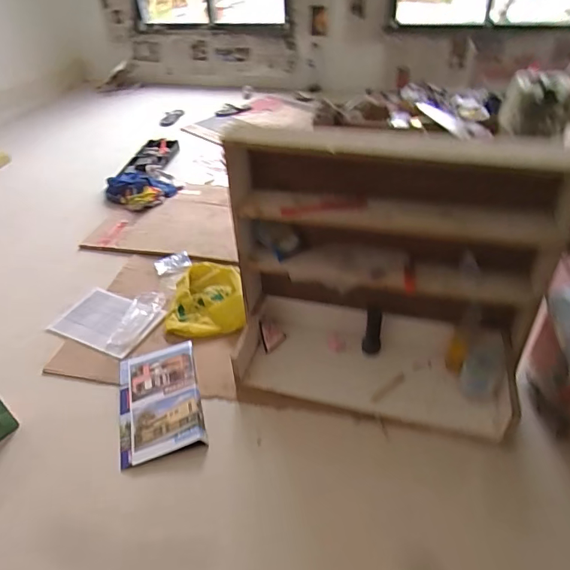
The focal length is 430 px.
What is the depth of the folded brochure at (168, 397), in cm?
110.6
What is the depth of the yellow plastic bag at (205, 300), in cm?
136.6
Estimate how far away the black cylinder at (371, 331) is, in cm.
117.7
